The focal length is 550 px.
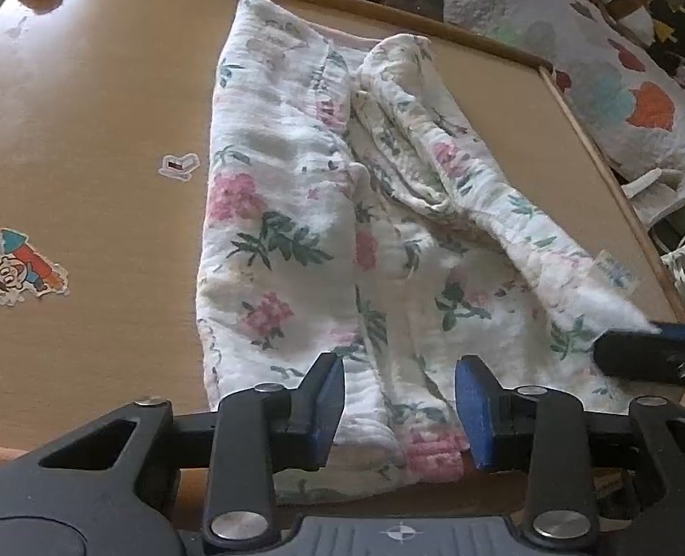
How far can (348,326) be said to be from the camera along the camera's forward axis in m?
0.225

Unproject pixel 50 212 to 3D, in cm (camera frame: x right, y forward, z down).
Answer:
(-12.8, 21.3, -2.6)

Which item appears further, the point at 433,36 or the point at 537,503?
the point at 433,36

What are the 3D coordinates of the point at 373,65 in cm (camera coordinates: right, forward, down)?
(1.7, 31.4, -12.8)

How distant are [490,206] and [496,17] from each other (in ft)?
3.158

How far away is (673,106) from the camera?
78.8 cm

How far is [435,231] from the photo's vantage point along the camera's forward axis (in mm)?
270

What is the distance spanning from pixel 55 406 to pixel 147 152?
0.440ft

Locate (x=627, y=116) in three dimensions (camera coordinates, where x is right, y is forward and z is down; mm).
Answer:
(484, 815, -272)

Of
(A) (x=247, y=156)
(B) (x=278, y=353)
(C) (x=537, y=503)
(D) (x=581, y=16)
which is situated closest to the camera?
(C) (x=537, y=503)

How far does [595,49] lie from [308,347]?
2.980ft

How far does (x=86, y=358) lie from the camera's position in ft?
0.603

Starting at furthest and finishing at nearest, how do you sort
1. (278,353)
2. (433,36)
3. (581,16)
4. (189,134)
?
1. (581,16)
2. (433,36)
3. (189,134)
4. (278,353)

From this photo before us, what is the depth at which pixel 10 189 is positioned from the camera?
0.211m

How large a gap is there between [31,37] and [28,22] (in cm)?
1.9

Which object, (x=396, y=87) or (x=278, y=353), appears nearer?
(x=278, y=353)

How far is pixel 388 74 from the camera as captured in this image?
30.9 cm

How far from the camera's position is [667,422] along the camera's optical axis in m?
0.080

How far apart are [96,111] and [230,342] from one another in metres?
0.153

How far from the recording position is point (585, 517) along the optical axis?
0.196ft

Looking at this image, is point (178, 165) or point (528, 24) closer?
point (178, 165)

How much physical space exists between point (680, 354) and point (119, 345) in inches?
7.92

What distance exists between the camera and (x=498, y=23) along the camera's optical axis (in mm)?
1027
